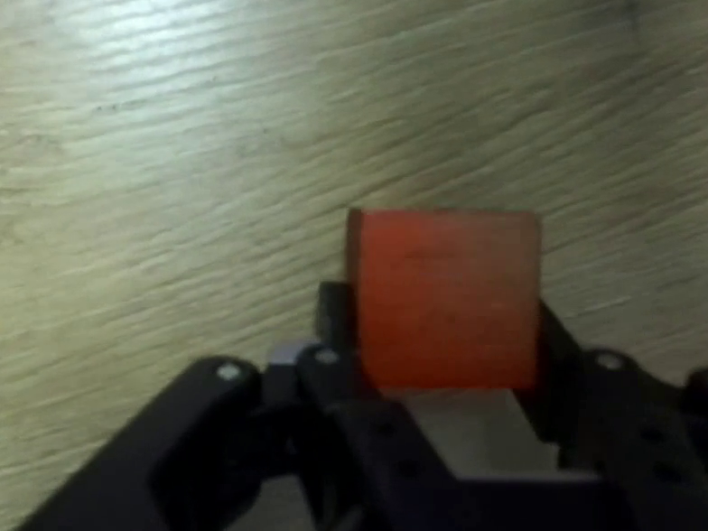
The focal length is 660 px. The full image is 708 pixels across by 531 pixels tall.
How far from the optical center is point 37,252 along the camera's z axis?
0.531 ft

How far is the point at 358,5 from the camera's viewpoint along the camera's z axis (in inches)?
6.95

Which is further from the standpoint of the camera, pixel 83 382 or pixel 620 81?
pixel 620 81

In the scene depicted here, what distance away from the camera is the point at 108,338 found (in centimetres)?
16.7

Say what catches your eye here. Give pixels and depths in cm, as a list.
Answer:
- orange cube (449, 292): 14.9 cm

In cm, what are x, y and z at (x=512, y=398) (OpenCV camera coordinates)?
(4.4, 3.8, 19.2)

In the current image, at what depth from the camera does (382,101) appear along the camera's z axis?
0.179m

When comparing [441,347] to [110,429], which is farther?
[110,429]

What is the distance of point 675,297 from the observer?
0.204m

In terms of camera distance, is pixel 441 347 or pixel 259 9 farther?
pixel 259 9

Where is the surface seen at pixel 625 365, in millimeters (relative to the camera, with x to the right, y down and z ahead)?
(52, 19, 133)

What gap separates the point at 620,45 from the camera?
194 mm

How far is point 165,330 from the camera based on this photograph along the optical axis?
17.0 cm

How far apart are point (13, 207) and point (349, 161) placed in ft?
0.286

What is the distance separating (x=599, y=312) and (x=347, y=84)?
9.7cm

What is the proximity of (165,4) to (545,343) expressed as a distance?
0.402ft

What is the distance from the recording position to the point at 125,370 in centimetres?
16.9

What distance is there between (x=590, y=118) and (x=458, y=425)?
0.094 metres
